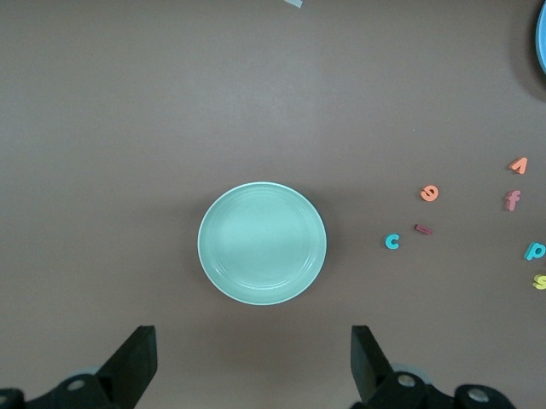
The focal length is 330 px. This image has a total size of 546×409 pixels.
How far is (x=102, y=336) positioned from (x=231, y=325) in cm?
22.1

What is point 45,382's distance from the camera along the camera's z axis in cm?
57.1

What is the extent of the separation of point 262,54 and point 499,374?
68.3cm

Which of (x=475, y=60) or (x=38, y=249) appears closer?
(x=475, y=60)

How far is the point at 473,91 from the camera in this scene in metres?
0.497

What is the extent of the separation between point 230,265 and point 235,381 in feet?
0.718

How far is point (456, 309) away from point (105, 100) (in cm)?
66.2

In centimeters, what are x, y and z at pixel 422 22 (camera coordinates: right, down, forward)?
(21.4, -27.1, 47.7)

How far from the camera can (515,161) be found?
51.8 centimetres

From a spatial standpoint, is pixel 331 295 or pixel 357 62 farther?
pixel 331 295

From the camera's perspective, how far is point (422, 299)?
56.0 centimetres

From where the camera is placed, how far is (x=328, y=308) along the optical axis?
0.558 m

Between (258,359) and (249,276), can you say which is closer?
(249,276)

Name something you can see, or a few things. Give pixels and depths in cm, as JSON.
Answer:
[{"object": "green plate", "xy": [262, 242], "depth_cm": 53.0}]

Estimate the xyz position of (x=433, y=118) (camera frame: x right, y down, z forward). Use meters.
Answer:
(0.242, -0.137, 0.503)

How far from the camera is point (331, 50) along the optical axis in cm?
48.1

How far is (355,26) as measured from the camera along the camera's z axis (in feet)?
1.561

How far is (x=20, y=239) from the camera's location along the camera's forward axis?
523mm
